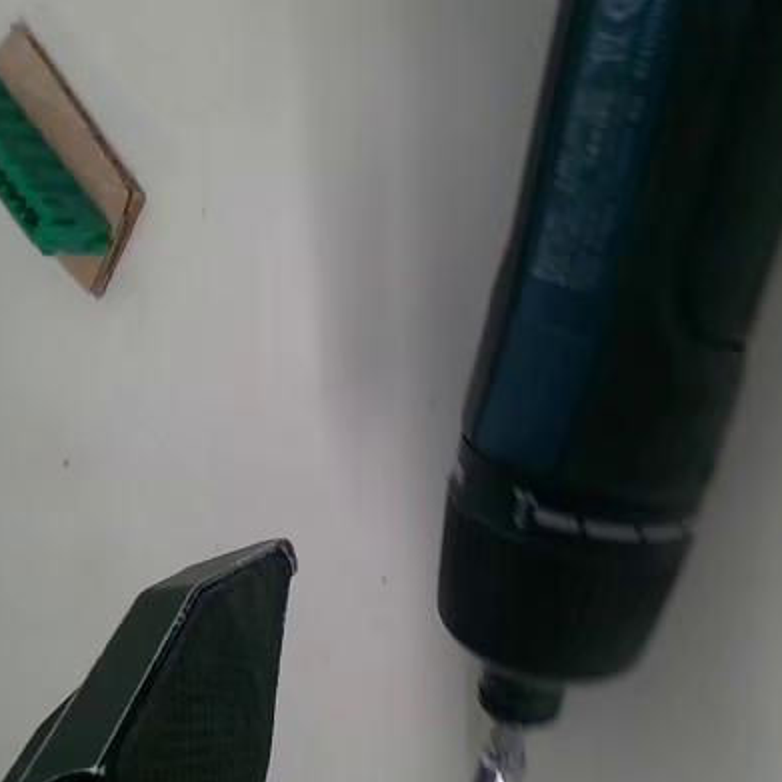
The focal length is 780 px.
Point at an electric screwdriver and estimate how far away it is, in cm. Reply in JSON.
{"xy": [649, 301], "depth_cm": 10.3}
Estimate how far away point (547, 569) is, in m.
0.117
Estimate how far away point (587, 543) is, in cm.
11.4
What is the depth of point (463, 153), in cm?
14.1
